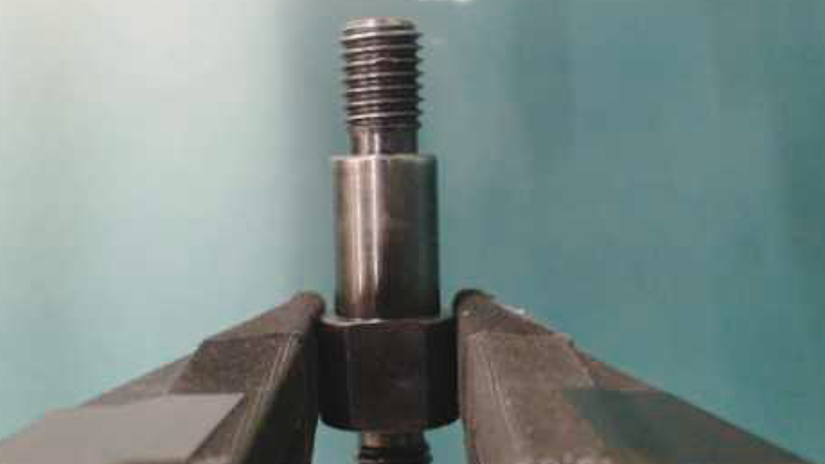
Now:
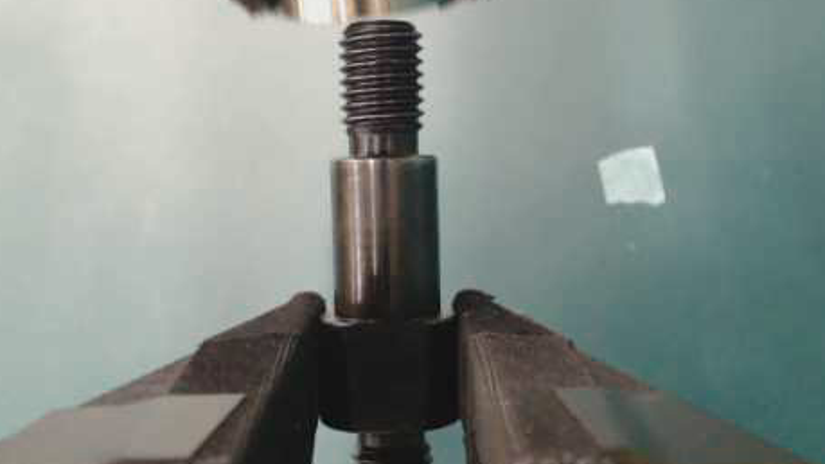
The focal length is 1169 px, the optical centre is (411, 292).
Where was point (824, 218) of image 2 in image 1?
[621, 21]
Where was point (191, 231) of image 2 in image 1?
[2, 13]
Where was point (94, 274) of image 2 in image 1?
out of view
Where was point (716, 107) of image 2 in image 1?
out of view
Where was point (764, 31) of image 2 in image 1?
out of view
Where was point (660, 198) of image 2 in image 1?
out of view
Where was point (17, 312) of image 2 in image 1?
out of view
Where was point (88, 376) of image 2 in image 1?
out of view
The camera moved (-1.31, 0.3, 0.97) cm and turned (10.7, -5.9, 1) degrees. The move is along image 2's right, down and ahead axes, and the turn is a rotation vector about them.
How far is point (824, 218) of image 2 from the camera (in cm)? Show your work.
In image 1: (621, 21)
Lens distortion: small
Corrected for the turn = (621, 21) rotated by (-10.7, 5.9, -1) degrees = (738, 236)
Shift in x = 738 - 824 = -86 px
Pixels from centre = 738 - 411 = 327 px
Depth = (focal length * move right - pixels from centre * move ahead) / shift = (1169 * (-1.31) - 327 * 0.97) / (-86) = (-1531.39 - 317.19) / (-86) = -1848.58 / (-86) = 21.5 cm
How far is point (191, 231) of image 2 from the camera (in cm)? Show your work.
In image 1: (2, 13)
Lens distortion: small
Corrected for the turn = (2, 13) rotated by (-10.7, 5.9, -1) degrees = (139, 247)
Shift in x = 139 - 191 = -52 px
Pixels from centre = 139 - 411 = -272 px
Depth = (focal length * move right - pixels from centre * move ahead) / shift = (1169 * (-1.31) - (-272) * 0.97) / (-52) = (-1531.39 - (-263.84)) / (-52) = -1267.55 / (-52) = 24.4 cm
